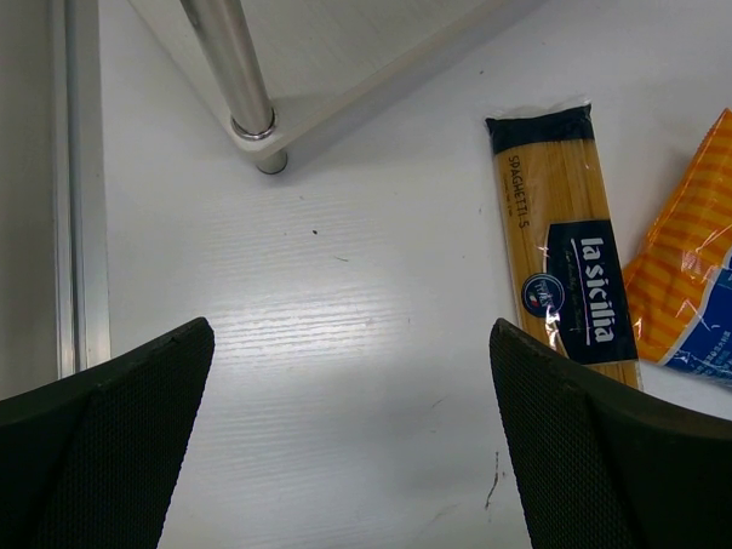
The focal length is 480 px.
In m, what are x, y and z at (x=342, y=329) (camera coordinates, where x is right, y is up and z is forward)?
(-0.017, -0.040, 0.351)

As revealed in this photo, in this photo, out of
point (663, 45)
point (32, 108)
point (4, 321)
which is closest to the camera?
point (4, 321)

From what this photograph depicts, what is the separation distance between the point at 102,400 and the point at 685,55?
49.8cm

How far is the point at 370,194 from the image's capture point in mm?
370

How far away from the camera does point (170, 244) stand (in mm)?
357

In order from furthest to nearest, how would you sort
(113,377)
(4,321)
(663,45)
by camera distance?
(663,45)
(4,321)
(113,377)

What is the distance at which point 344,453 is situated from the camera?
1.102ft

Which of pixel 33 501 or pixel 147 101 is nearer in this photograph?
pixel 33 501

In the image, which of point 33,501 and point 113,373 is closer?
point 33,501

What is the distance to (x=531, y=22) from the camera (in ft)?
1.319

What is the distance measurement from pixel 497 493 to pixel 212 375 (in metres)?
0.220

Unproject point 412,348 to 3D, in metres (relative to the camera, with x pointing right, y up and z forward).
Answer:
(0.034, -0.054, 0.351)

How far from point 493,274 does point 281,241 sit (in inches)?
6.42

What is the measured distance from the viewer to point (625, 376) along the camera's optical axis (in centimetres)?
32.0

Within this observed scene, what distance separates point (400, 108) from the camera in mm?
384

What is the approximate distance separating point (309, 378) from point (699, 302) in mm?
268

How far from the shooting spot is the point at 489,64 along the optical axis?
0.394 metres

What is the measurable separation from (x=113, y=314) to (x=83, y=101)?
0.178 m

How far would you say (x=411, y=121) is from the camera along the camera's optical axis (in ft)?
1.253

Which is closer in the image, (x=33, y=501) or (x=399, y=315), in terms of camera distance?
(x=33, y=501)

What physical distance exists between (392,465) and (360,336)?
0.094 metres

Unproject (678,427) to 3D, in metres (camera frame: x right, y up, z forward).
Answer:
(0.044, -0.022, 0.066)

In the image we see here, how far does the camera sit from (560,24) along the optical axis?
0.403 meters
